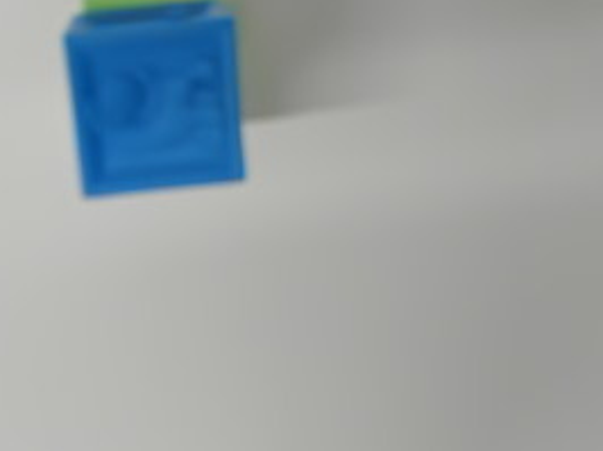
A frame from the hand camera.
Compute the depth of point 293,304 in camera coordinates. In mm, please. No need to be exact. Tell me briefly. The depth is 495 millimeters.
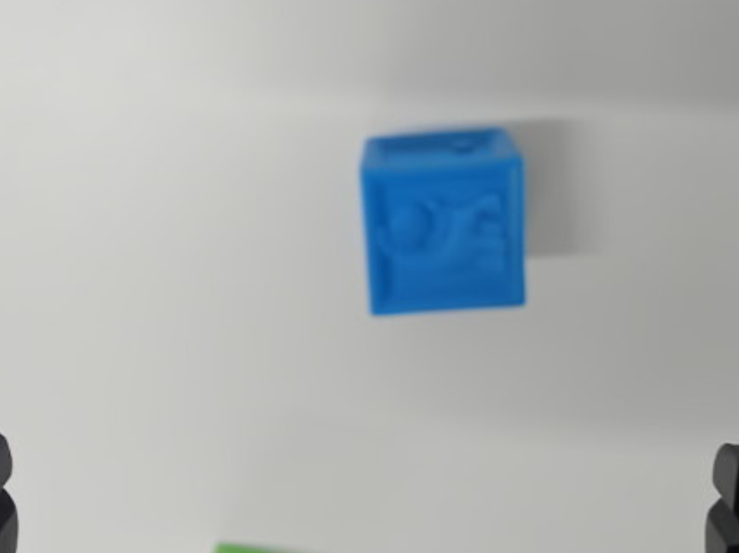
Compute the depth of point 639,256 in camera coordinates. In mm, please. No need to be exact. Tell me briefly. The depth is 349 millimeters.
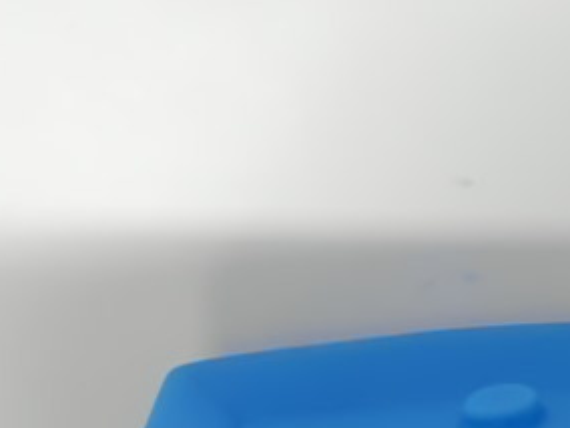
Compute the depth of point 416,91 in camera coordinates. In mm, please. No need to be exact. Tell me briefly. The depth is 112 millimeters.
